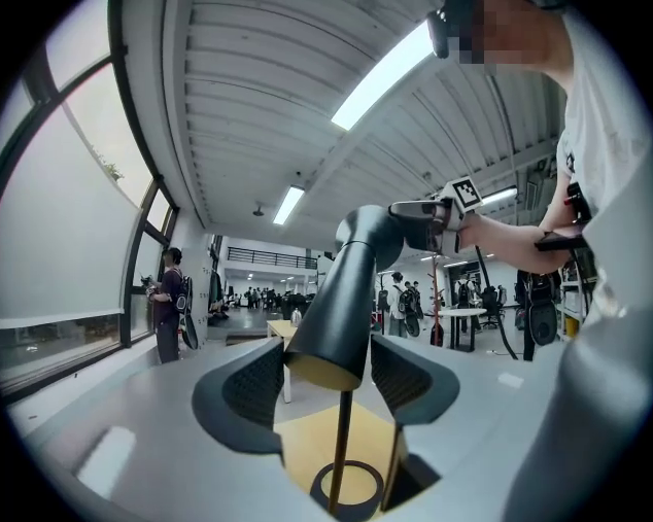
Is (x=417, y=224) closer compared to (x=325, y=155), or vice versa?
(x=417, y=224)

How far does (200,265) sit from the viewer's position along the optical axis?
7.368 feet

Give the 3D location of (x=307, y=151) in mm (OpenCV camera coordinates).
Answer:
(-244, -1414, 1762)

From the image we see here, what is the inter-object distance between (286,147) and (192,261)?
2.345 m

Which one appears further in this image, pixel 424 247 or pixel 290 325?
pixel 290 325

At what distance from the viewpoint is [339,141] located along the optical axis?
1.599m

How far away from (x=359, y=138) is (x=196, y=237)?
363.7 cm

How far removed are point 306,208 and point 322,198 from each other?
49.8cm

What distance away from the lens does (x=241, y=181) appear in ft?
7.253

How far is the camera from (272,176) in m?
2.180

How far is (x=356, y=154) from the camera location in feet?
5.896

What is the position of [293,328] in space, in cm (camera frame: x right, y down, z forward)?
(-41.2, 84.0, 180.3)

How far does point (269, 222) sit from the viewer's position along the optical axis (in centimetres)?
370.8

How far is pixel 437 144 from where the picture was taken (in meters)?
1.460

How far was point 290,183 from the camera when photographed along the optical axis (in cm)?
237.5

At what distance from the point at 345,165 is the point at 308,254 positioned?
4.228 m

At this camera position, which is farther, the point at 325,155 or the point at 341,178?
the point at 341,178
